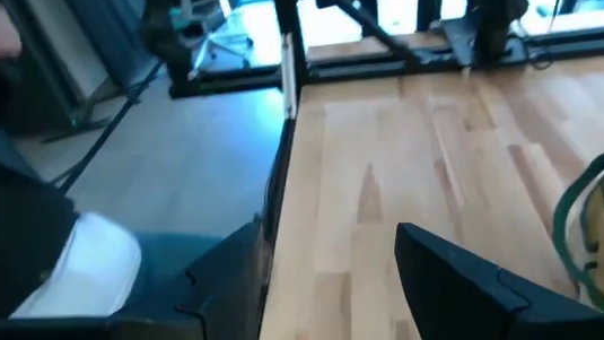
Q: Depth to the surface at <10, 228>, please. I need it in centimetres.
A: 48.3
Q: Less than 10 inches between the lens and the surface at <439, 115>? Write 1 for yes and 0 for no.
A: 0
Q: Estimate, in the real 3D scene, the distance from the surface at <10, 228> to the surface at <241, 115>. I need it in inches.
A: 73.9
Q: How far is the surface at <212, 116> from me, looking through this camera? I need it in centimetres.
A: 237.1
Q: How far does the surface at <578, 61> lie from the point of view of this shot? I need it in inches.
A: 25.2
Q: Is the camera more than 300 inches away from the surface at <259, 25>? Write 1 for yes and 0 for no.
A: 0
